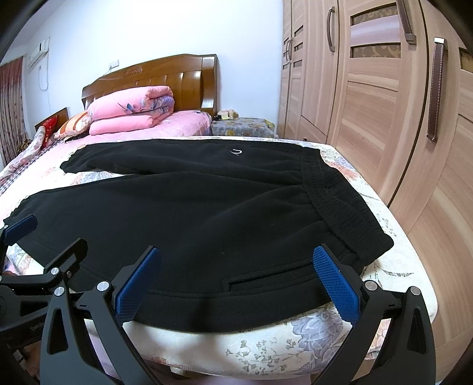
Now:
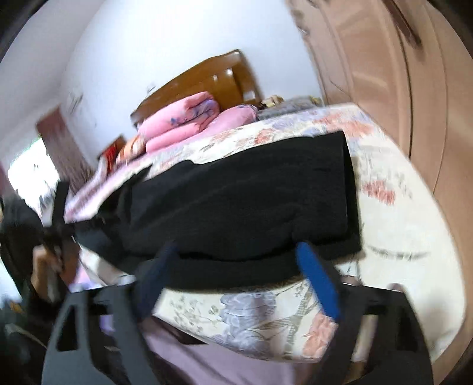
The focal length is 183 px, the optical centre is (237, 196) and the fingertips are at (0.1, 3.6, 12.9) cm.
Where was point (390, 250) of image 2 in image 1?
[393, 272]
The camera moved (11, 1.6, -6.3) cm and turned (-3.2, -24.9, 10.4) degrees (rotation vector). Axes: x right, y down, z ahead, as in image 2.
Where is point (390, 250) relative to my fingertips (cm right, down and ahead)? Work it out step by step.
Match in image 1: (393, 272)
Lens distortion: too large to triangulate
Depth ≈ 13.3 cm
Right of the camera ≈ 15.8 cm
Down from the camera ≈ 5.6 cm
Offset = (right, down, depth) − fingertips = (15.8, 5.6, 13.3) − (0.1, 3.6, 12.9) = (15.7, 2.0, 0.4) cm
Would the fingertips close on that exact spot? no
